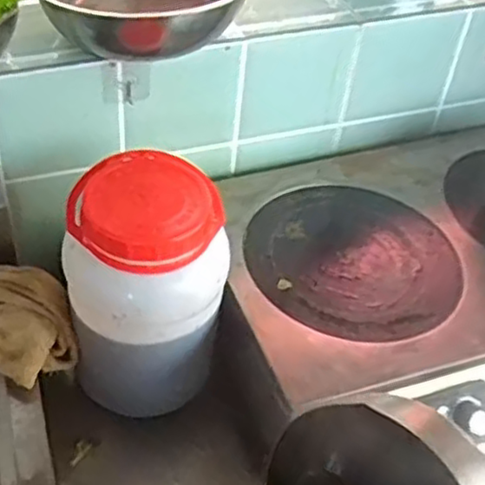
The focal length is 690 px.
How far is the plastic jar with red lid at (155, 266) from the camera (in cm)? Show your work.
Opposite edges: (146, 148), (146, 418)
Actual span ≈ 29.1 cm
Apparent span = 418 − 148 = 270 px
Distance from the camera = focal length × actual span ÷ apparent span = 690 × 29.1 ÷ 270 = 74.4 cm
